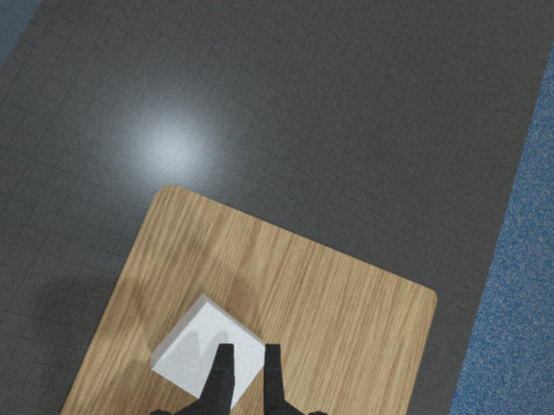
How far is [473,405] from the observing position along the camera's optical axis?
1.655 metres

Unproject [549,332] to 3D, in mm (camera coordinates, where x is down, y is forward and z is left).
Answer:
(855, 1971, -1848)

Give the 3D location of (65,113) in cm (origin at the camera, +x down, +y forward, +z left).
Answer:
(-6.8, 21.0, 15.5)

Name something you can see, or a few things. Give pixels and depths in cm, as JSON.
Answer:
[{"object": "box", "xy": [200, 345], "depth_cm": 22.7}]

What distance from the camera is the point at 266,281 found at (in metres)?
0.274

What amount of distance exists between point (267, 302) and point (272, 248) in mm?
52

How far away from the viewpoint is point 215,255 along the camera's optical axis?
0.254 meters

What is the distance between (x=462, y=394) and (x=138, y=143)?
2109 mm

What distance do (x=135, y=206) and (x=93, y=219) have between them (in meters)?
0.030

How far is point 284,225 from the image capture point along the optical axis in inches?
11.13

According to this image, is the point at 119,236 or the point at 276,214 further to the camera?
the point at 276,214

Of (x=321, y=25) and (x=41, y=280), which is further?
(x=321, y=25)

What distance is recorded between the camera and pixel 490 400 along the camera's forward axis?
172.0cm

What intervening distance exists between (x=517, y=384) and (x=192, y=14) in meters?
2.584

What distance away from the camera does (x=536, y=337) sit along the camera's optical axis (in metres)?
1.908

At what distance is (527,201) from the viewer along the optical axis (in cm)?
184.6

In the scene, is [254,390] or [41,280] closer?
[41,280]

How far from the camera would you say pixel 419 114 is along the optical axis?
1.163 feet
